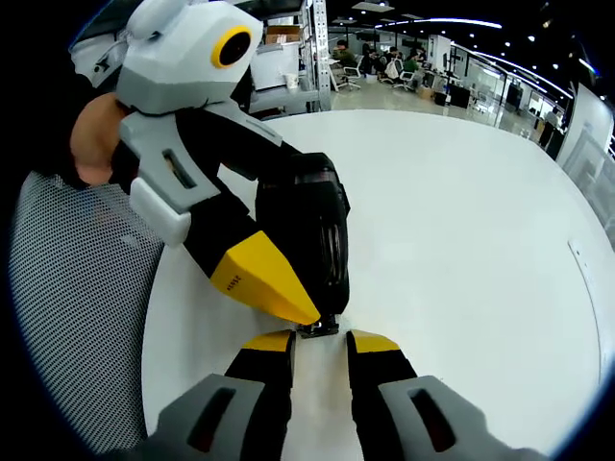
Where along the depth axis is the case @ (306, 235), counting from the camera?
About 9.6 cm from the camera.
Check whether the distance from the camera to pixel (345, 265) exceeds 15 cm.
no
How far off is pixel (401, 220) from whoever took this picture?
The depth is 18.1 cm.
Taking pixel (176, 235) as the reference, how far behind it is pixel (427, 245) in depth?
Depth difference is 9.9 cm.
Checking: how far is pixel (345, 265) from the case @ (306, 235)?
The distance is about 2.5 cm.
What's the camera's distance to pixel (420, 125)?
Close to 34.1 cm.
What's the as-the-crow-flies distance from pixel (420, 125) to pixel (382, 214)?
About 30.4 cm.
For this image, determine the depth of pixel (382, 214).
About 18.6 cm.
